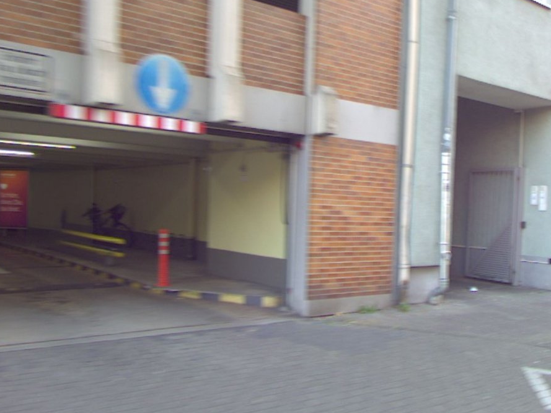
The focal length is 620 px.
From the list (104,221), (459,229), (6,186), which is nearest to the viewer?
(459,229)

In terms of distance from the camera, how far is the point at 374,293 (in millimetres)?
7972

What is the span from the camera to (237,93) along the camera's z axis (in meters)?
6.54

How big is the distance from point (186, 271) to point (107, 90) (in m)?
5.00

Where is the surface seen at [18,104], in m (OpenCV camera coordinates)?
(-2.33, -0.89, 5.91)

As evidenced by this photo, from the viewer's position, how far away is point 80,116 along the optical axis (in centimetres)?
593

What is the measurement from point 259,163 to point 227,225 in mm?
1308

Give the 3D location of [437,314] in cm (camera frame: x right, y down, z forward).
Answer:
(210, 135, 778)

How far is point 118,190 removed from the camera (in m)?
16.7

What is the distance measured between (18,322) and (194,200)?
6633 mm

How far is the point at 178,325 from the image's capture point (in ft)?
21.8

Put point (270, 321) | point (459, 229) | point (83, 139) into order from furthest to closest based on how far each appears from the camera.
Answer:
1. point (459, 229)
2. point (83, 139)
3. point (270, 321)

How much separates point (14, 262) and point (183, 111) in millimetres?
7356

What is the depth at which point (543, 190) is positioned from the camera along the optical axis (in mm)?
10617

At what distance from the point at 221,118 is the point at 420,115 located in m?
3.00

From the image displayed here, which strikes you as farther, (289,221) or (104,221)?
(104,221)

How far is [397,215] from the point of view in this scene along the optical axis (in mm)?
8188

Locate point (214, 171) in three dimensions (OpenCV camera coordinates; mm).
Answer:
(-994, -561, 10421)

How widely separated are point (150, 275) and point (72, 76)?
4.40m

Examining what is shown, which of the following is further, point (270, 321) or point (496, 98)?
point (496, 98)

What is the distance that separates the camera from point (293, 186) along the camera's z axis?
7698 millimetres

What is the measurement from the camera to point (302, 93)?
7.37m

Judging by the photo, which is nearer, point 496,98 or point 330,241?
point 330,241
